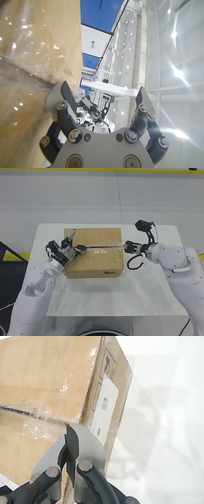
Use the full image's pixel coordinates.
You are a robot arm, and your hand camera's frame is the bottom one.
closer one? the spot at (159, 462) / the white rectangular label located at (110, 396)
The white rectangular label located at (110, 396)
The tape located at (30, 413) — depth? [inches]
7.3 in
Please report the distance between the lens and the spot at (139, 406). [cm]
29.7 cm
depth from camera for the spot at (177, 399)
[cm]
27.4 cm
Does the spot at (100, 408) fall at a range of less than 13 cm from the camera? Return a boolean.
False
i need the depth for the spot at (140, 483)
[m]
0.294 m
